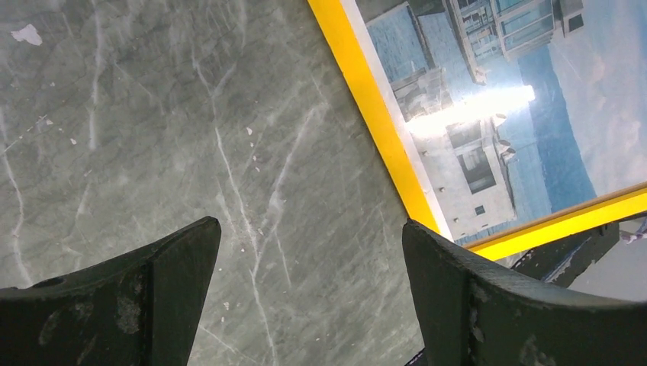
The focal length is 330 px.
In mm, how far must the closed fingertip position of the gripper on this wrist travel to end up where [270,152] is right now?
123

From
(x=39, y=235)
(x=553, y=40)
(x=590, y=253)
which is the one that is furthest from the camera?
(x=590, y=253)

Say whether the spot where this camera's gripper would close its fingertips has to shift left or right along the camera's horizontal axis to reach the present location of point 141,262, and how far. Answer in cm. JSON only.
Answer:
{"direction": "left", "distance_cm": 4.4}

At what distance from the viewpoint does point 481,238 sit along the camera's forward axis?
0.33 m

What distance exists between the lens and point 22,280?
0.686 feet

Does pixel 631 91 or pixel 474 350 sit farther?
pixel 631 91

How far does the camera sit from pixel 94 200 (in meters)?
0.22

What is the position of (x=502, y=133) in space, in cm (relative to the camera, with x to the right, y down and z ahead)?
(15.3, -4.4, 27.8)

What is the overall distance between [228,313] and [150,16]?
0.23 meters

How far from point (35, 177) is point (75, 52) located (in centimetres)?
8.0

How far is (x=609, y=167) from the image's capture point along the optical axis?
0.29m

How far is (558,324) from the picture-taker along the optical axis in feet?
0.17

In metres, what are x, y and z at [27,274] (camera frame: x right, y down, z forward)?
(-0.190, 0.058, 0.210)

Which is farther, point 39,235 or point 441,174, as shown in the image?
point 441,174

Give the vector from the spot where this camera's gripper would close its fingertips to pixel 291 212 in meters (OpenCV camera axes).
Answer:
(-0.021, 0.005, 0.129)

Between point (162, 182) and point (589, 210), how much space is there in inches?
14.57

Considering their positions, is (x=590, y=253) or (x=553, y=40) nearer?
(x=553, y=40)

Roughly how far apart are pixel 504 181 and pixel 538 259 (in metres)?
0.22

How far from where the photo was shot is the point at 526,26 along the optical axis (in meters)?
0.24

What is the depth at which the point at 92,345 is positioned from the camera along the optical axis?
0.07 m

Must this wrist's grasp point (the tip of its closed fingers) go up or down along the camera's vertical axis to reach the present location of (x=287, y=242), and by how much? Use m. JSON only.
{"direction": "down", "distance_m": 0.031}

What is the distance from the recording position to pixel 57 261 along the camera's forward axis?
21.5 centimetres

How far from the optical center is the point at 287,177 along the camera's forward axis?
0.884ft

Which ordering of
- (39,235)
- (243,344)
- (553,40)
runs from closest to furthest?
(39,235) < (553,40) < (243,344)

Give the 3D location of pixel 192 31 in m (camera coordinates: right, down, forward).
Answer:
(-0.087, -0.103, 0.218)

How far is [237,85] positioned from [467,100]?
0.18 m

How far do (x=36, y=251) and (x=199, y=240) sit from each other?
0.16 m
